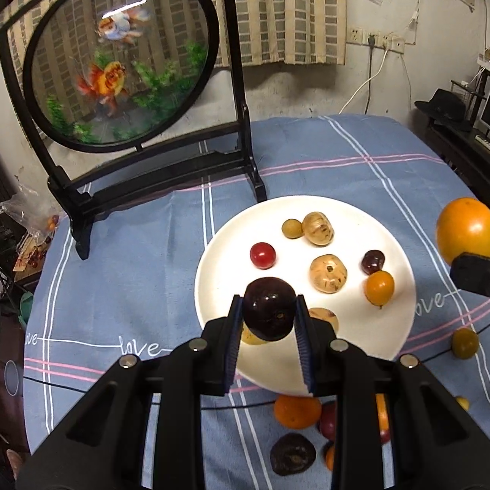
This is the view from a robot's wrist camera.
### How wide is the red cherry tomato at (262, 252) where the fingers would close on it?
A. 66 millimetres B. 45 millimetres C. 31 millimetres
C

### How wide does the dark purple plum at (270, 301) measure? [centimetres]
2.5 centimetres.

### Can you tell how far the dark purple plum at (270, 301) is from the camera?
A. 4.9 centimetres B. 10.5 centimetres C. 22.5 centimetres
B

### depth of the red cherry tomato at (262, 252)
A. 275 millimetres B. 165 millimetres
A

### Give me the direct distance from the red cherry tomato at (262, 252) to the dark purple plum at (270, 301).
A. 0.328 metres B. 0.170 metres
B

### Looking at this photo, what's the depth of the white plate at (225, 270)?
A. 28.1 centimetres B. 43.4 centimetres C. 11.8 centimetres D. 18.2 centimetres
A

